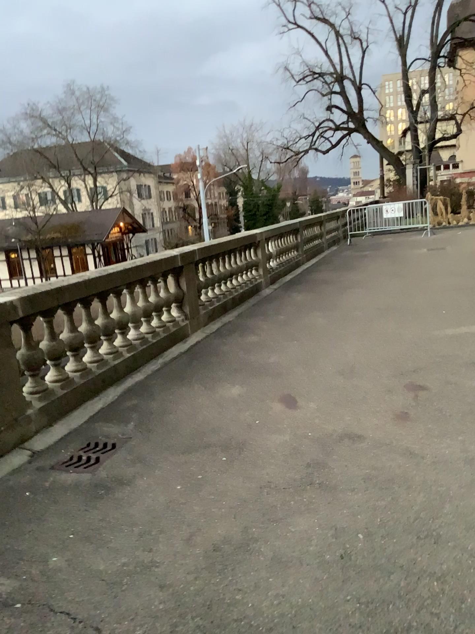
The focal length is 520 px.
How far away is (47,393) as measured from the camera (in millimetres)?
4234

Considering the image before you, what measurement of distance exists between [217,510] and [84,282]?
109 inches

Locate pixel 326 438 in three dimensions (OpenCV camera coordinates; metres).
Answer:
(0.58, 0.82, 3.35)

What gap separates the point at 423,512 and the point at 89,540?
1616mm

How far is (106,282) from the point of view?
196 inches

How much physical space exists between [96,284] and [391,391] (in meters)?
2.78

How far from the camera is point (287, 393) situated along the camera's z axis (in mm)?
4152

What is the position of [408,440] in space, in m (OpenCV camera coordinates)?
(1.03, 0.79, 3.15)

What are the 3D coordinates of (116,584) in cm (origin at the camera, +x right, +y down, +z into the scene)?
(-50, 115, 219)

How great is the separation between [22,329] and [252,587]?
8.77 feet

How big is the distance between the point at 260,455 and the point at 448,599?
4.83 ft

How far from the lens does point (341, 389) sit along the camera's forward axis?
4.16 meters

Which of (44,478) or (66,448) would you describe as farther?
(66,448)

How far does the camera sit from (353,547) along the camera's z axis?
88.6 inches

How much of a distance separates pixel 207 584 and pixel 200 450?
131cm

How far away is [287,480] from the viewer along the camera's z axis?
288cm

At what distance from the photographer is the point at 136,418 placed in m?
4.12

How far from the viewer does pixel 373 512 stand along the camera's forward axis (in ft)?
8.14

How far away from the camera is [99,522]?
8.96 feet
